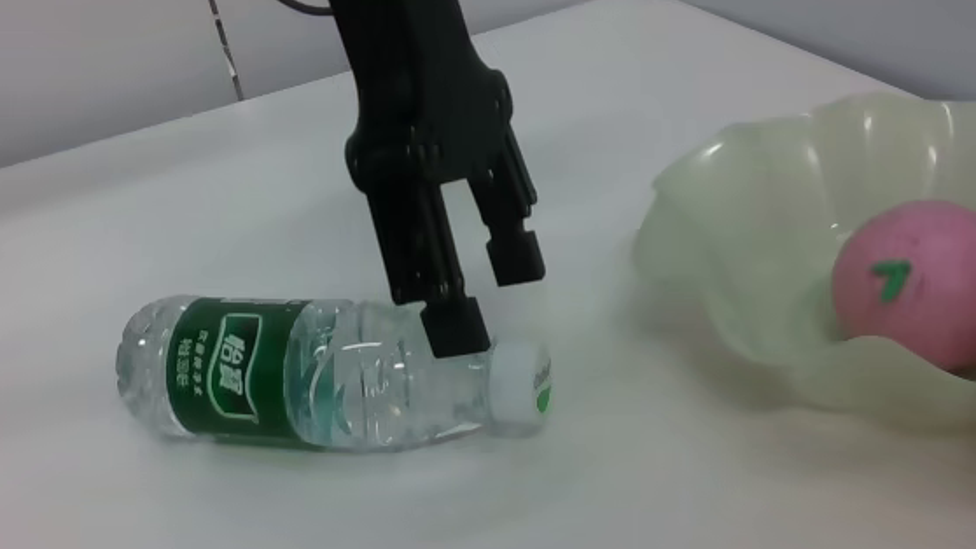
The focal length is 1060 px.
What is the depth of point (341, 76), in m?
0.84
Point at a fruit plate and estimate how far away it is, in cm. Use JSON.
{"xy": [752, 215], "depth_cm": 48.5}
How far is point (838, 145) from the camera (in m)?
0.50
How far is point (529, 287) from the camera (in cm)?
52.2
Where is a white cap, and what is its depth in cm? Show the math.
Location: (518, 364)
Edges: (488, 388), (550, 388)
Size in pixels = 550 - 488 = 62 px
True size ≈ 2.4 cm
Distance from the camera = focal length * true size / size in pixels = 1060 * 2.4 / 62 = 41.0 cm
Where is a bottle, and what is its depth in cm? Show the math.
Location: (340, 375)
Edges: (118, 360), (549, 389)
Size in pixels = sqrt((549 - 118)^2 + (389 - 360)^2) = 432 px
True size ≈ 18.1 cm
Distance from the camera = focal length * true size / size in pixels = 1060 * 18.1 / 432 = 44.4 cm
